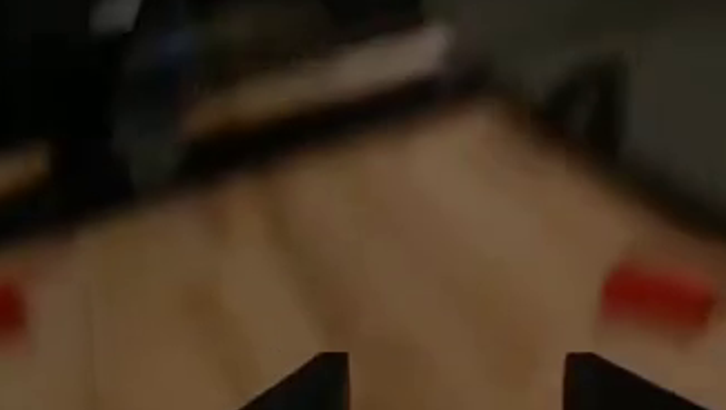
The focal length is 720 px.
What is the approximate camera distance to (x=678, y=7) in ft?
11.069

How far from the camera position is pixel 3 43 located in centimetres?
53.3

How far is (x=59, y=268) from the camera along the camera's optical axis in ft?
1.841

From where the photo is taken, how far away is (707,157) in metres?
2.248

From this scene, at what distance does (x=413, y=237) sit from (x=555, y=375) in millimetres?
169

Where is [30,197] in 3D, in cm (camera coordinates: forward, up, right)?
(63.1, 0.6, -28.4)

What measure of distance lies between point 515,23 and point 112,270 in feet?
10.479

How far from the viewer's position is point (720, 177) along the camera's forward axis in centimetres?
214.1

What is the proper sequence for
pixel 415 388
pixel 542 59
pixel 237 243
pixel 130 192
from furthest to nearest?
pixel 542 59
pixel 130 192
pixel 237 243
pixel 415 388

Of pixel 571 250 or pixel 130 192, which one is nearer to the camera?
pixel 571 250

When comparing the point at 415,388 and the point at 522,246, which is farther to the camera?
the point at 522,246

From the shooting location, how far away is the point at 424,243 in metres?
0.526

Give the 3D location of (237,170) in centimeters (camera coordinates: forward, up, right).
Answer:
(64.9, 2.9, -11.0)

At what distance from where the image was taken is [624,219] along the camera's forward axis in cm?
51.9

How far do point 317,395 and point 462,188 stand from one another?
506 millimetres

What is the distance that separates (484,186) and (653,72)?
2522 mm

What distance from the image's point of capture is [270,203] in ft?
1.976

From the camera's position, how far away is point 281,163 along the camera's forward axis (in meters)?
0.663

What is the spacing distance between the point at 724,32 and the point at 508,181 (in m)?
2.933

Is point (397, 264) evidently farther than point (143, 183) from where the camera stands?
No

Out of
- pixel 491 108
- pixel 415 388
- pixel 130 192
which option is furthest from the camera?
pixel 491 108

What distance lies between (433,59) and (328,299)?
390 millimetres

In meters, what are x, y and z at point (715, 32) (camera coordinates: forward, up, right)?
(3.067, 0.733, 1.506)
